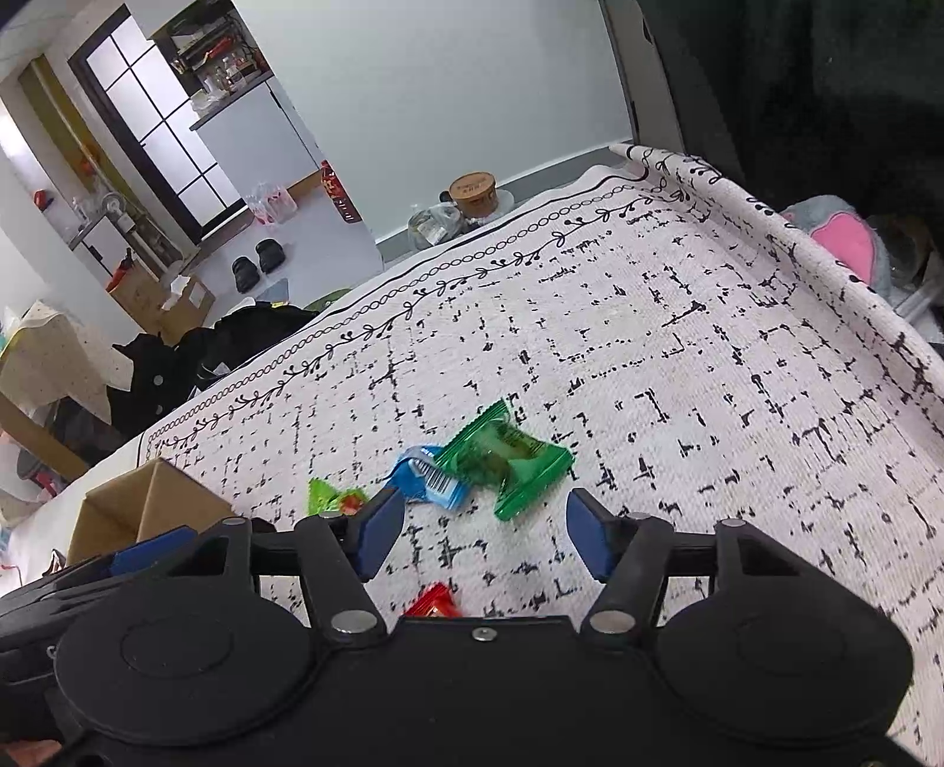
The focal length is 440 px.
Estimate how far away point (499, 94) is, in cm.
106.3
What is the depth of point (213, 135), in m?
1.763
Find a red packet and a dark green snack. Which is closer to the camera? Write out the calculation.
Red packet: pixel (434, 603), depth ≈ 20.1 cm
Dark green snack: pixel (493, 454), depth ≈ 22.4 cm
Compare the depths: 20.1 < 22.4
Closer to the camera: red packet
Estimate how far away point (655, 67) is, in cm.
86.7
